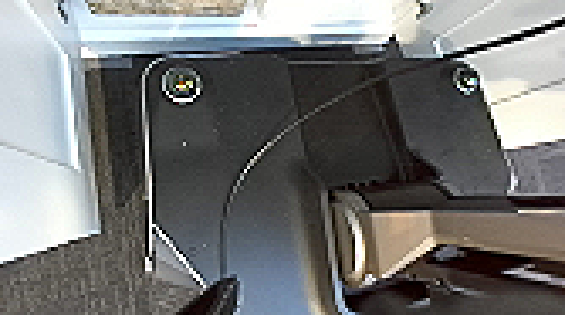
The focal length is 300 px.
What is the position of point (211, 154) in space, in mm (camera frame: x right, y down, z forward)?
(-100, -5, 427)

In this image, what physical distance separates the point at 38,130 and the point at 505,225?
49.2cm

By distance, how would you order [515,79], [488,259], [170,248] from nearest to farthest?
[488,259], [170,248], [515,79]

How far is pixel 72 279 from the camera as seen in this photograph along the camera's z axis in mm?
609

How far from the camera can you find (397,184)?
1.432ft

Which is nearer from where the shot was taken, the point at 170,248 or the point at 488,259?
the point at 488,259

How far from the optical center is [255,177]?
436 millimetres

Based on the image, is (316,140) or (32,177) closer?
(32,177)

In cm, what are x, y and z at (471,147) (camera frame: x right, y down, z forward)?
(36.1, -1.9, 58.2)

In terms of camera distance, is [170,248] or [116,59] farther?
[116,59]

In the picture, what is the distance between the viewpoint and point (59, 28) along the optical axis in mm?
475

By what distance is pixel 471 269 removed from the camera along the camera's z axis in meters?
0.265

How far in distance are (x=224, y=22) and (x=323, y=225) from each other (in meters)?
0.521

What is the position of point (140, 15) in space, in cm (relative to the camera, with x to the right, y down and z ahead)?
(-29.0, -29.1, 61.9)

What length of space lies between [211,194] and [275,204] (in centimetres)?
9.2

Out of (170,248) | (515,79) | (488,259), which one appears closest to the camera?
(488,259)

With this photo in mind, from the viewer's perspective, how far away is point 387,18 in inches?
33.72

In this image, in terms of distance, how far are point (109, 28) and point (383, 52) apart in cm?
72.8

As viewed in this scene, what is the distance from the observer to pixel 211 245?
39.3 cm

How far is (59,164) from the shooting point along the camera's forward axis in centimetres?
40.8

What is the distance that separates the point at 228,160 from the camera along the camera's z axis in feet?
1.416

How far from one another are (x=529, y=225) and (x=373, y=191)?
20.3 cm

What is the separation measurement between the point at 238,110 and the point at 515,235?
359mm
